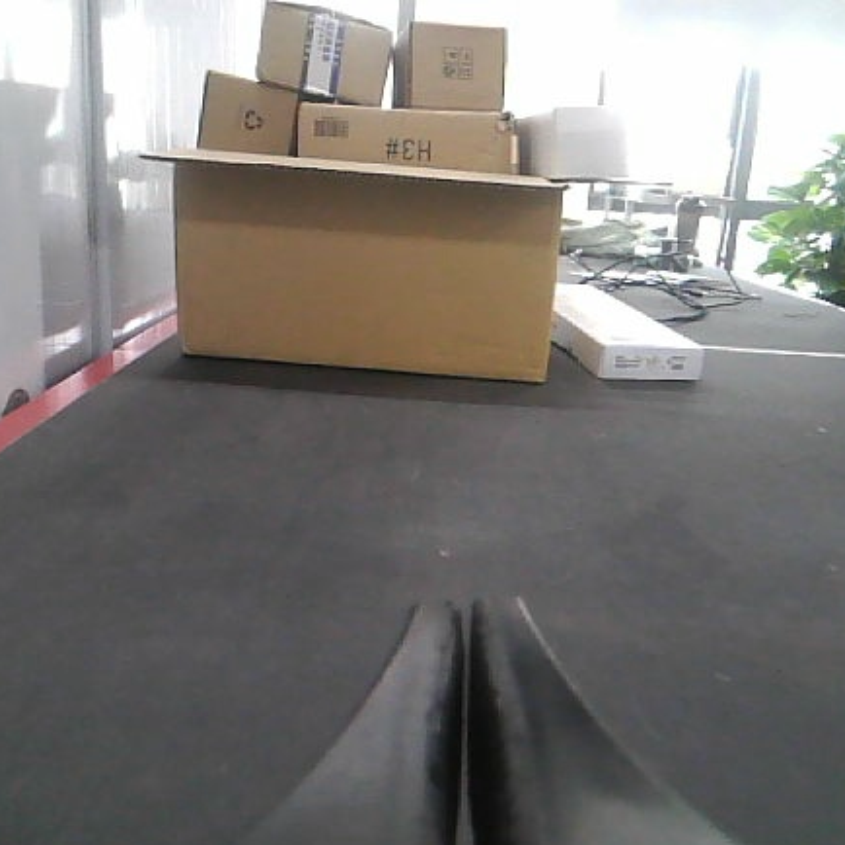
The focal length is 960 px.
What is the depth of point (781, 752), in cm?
45.3
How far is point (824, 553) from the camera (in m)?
0.695
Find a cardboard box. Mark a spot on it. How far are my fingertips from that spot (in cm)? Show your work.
Where the fingertips would meet: at (472, 664), depth ≈ 12.0 cm
Cardboard box: at (314, 261), depth ≈ 111.0 cm
Forward = object depth - fingertip depth = 111.0 - 12.0 = 99.0 cm
Right of the fingertips ≈ -18.0 cm
Down from the fingertips ≈ -21.8 cm
Total distance = sqrt(forward^2 + right^2 + down^2) = sqrt(99.0^2 + (-18.0)^2 + (-21.8)^2) = 103.0 cm
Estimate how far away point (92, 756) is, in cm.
41.4
